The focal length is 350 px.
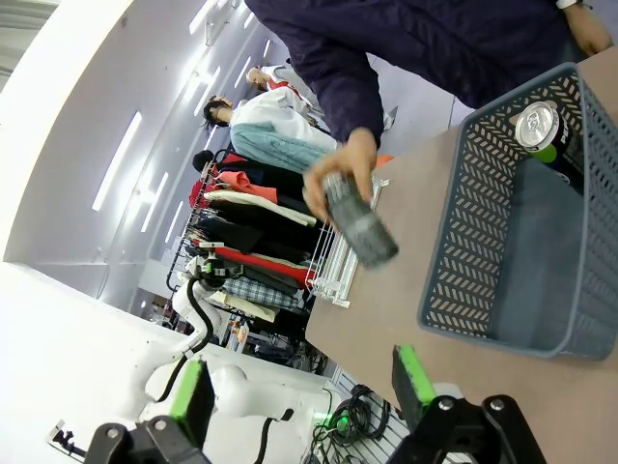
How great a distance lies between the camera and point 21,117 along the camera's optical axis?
5.474 feet

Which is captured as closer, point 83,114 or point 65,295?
point 65,295

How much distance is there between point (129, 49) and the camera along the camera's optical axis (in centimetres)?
260.3

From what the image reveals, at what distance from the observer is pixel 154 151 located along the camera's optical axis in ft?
12.964

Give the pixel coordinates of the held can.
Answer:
(359,230)

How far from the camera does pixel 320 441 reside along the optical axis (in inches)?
35.83

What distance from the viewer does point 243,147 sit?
222.5 centimetres

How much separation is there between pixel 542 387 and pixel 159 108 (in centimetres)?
429.3

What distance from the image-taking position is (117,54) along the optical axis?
8.063 feet

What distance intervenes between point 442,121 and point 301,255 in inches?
65.02

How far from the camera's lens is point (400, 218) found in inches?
32.33

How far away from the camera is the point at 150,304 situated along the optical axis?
4.665m

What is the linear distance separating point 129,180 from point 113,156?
53.0 cm

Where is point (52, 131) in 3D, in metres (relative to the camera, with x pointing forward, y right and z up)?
(2.063, -1.957, 0.814)

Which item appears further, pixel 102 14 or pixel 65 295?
pixel 102 14

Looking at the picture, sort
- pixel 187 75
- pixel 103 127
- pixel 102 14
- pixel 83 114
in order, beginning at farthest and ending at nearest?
1. pixel 187 75
2. pixel 103 127
3. pixel 83 114
4. pixel 102 14

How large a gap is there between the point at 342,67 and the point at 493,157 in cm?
35.5

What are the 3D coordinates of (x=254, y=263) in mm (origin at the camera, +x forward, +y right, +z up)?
(1929, -307, -136)
